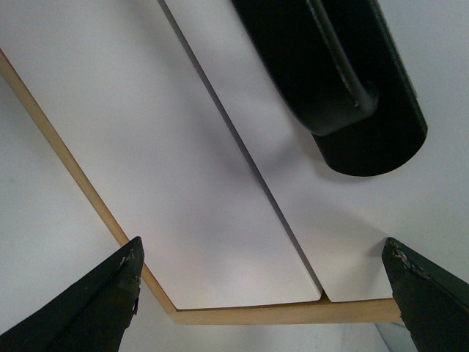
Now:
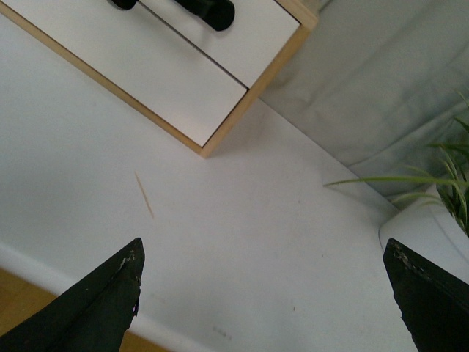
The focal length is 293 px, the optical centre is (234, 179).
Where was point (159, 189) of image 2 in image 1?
out of view
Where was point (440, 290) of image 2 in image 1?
on the gripper
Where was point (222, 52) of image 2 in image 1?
[308, 206]
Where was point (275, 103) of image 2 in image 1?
hidden
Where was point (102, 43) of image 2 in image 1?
[42, 41]
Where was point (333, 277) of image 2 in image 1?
out of view
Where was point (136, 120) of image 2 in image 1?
[66, 215]
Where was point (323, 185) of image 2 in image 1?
out of view
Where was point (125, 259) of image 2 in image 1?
on the gripper
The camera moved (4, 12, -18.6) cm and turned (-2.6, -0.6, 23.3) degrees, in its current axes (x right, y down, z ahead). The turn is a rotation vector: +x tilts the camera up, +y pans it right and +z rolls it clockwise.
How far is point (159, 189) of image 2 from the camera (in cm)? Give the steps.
In image 1: out of view, so can't triangulate
Estimated depth ≈ 31.3 cm
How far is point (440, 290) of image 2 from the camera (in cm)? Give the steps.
In image 1: it moves with the camera, so can't triangulate
Estimated depth ≈ 7.5 cm
